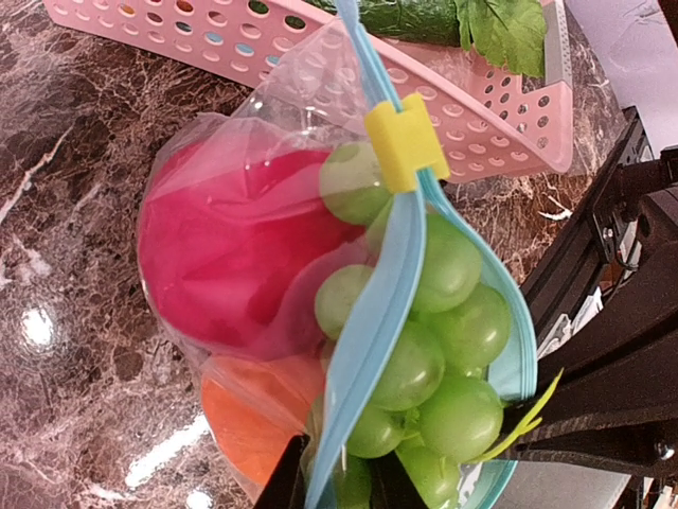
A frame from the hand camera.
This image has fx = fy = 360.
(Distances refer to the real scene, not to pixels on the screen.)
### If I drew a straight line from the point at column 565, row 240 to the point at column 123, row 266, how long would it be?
Looks like 333 mm.

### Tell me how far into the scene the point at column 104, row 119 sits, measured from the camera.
Somewhere near 149 mm.

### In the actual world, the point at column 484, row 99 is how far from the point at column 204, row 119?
Around 180 mm.

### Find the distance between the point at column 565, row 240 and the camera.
The point at column 565, row 240 sits about 279 mm away.

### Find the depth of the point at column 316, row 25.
I'd estimate 109 mm.

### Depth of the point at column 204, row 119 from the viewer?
That's 165 mm.

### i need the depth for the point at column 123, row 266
That's 152 mm.

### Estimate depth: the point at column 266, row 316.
Around 95 mm.

